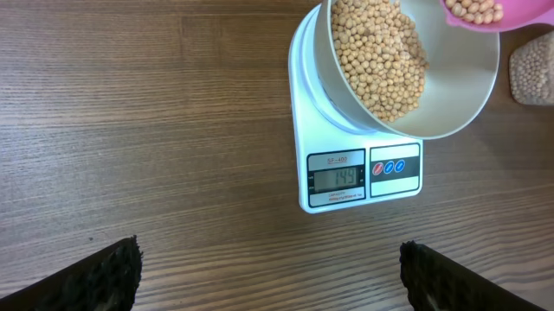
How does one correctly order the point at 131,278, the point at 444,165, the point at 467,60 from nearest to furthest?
the point at 131,278 → the point at 467,60 → the point at 444,165

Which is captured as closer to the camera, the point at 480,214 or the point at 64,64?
the point at 64,64

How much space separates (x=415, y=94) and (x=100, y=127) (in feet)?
0.98

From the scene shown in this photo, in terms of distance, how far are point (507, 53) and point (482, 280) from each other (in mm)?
457

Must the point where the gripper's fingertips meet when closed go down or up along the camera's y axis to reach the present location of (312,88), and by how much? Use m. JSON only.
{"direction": "up", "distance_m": 0.096}

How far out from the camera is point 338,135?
0.28 meters

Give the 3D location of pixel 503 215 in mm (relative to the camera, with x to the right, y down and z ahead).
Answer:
(311, 82, 383)

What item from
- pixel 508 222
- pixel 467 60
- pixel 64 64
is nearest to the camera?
pixel 64 64

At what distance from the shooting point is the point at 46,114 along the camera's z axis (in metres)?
0.23

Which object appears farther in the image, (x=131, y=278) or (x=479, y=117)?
(x=479, y=117)

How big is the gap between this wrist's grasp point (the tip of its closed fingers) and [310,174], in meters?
0.19

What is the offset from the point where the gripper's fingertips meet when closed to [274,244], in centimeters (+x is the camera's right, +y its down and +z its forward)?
(-0.2, 5.7, 19.1)

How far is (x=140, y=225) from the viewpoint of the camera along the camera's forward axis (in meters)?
0.25

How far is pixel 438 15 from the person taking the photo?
27.1 centimetres

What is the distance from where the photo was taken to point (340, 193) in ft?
0.95

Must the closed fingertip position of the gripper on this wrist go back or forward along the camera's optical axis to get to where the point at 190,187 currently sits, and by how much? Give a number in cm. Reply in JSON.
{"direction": "forward", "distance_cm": 16.8}

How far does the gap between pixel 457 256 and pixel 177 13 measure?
0.43 metres

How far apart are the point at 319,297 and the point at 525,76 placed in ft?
1.26

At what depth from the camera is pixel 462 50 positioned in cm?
26.4

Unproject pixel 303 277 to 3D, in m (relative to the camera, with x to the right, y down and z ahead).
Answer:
(0.027, 0.128, 0.294)

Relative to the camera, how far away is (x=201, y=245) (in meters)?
0.27

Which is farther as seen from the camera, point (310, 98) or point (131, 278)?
point (310, 98)

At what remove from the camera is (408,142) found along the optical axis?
0.31 meters

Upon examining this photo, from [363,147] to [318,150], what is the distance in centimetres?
5.2

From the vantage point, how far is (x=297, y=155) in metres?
0.28

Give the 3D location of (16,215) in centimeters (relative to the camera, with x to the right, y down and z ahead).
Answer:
(-21.0, 4.8, 22.3)

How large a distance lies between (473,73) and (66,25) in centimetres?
36.1
